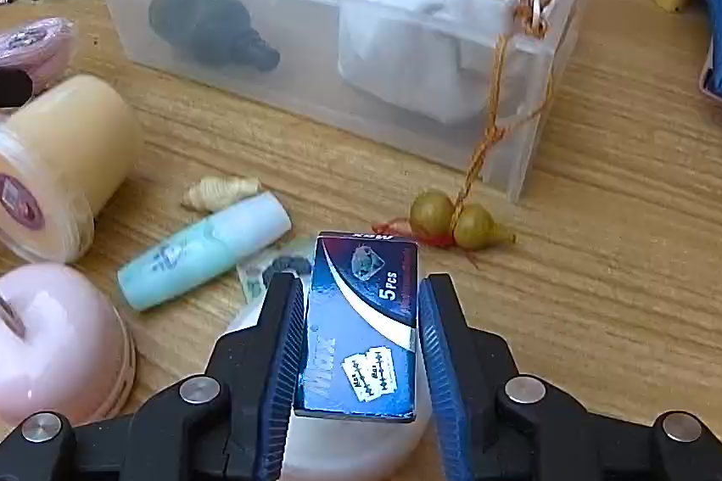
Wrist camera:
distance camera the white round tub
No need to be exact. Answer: The white round tub is at a depth of 12 cm.
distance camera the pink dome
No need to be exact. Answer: The range from the camera to the pink dome is 13 cm.
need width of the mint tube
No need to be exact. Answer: The mint tube has a width of 2 cm.
